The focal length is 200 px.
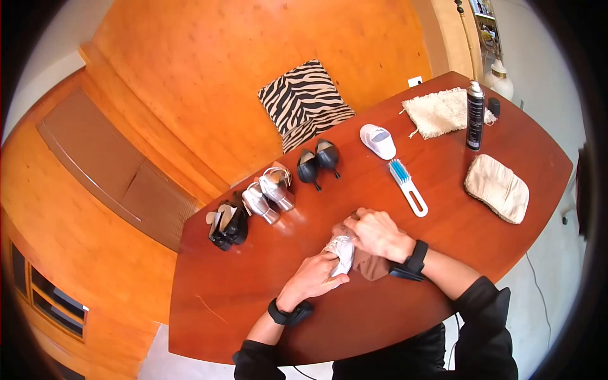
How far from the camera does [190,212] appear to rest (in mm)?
1910

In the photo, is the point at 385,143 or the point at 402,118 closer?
the point at 385,143

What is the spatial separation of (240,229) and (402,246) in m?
0.497

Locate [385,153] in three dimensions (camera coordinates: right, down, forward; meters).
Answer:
(0.253, -0.108, 0.499)

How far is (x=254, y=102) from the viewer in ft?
5.331

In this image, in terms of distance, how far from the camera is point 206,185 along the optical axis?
6.624 ft

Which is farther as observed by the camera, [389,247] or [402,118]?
[402,118]

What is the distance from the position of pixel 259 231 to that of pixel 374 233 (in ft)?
1.524

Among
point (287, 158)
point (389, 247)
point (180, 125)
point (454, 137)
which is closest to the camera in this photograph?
point (389, 247)

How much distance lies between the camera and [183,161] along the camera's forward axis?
1.754 meters

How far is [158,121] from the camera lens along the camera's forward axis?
1492mm

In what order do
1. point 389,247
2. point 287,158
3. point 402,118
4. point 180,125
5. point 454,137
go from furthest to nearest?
point 180,125, point 287,158, point 402,118, point 454,137, point 389,247

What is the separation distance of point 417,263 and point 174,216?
2.017m

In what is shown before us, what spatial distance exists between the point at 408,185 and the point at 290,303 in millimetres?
379

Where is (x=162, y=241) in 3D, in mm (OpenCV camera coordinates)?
(-1233, 457, 1452)

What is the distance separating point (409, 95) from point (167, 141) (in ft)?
6.504

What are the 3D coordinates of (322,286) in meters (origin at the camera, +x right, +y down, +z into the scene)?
(0.049, 0.170, 0.318)

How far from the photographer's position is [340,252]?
14.51 inches

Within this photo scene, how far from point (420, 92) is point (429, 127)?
22.6 cm

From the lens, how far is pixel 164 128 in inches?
60.39

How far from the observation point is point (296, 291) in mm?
323

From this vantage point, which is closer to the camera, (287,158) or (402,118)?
(402,118)

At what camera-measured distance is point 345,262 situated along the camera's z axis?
358 mm
